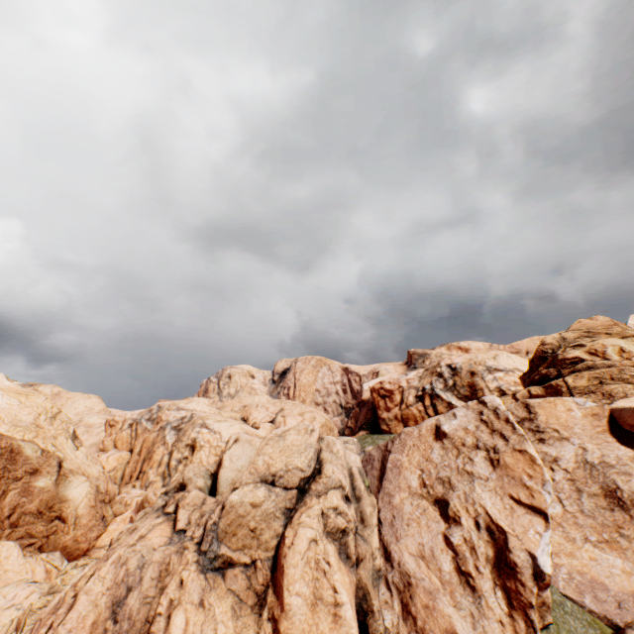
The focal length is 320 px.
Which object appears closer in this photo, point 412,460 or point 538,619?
point 538,619

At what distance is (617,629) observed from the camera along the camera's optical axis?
759 centimetres

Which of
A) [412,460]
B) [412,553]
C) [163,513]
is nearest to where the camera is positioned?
[412,553]

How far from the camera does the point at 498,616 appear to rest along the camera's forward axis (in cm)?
781

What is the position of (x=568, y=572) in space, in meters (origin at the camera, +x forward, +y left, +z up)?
(8.59, -6.81, -6.92)

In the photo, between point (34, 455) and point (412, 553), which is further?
point (34, 455)

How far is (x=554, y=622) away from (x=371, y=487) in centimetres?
552

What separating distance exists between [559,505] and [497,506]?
2843 mm

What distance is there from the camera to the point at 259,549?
9547 millimetres

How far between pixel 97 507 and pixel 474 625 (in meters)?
39.9

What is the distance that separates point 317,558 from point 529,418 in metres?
9.50

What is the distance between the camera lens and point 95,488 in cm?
3466

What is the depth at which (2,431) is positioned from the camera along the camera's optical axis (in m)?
34.6

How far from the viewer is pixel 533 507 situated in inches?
336

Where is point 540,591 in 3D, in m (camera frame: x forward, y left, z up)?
(7.68, -5.41, -6.66)

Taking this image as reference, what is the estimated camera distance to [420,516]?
9.81 meters

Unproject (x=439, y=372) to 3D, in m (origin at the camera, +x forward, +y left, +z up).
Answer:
(63.78, -24.62, -11.26)

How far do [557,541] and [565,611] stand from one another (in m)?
1.73

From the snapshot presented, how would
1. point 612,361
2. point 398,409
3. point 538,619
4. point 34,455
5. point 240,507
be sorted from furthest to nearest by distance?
point 398,409, point 34,455, point 612,361, point 240,507, point 538,619

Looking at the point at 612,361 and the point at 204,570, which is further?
the point at 612,361

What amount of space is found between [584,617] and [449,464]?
170 inches

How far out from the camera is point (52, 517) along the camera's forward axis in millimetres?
29312

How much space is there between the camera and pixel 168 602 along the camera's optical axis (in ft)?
27.8
